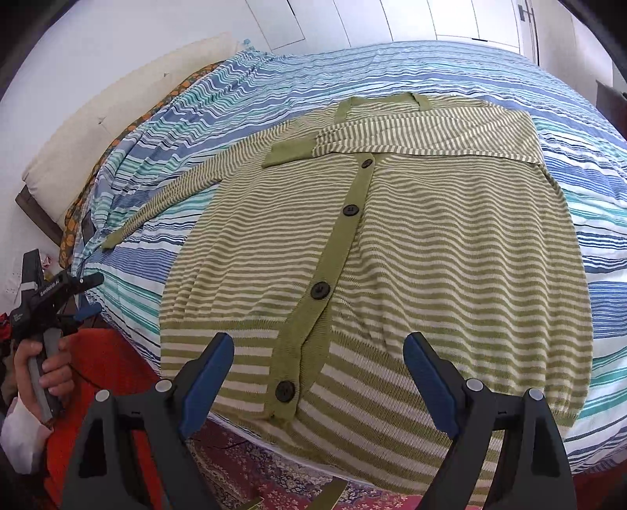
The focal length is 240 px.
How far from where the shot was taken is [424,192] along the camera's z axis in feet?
0.660

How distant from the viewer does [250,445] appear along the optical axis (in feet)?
1.780

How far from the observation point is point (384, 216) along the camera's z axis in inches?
7.73

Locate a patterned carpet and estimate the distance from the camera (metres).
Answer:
(255, 462), 0.509 metres

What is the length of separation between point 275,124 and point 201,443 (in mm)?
945

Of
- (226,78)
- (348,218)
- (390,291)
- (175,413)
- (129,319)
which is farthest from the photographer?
(226,78)

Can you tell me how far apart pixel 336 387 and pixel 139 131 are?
40.32 inches

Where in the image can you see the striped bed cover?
[588,219]

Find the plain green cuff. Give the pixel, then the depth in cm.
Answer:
(290,151), 34.5 cm

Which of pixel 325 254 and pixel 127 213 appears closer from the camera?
pixel 325 254

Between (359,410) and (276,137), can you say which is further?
(276,137)

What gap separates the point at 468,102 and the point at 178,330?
540mm

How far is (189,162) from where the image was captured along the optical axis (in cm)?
49.1

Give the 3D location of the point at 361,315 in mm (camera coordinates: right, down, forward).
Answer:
(28, 29, 151)

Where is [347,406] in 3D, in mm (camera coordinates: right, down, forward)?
(17, 78, 122)

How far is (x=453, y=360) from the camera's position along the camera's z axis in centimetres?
11.3

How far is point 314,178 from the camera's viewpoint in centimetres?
27.9

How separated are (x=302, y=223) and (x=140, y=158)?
0.770m

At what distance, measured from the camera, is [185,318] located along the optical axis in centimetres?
21.0

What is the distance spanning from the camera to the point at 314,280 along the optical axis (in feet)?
0.602

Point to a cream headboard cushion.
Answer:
(98,130)
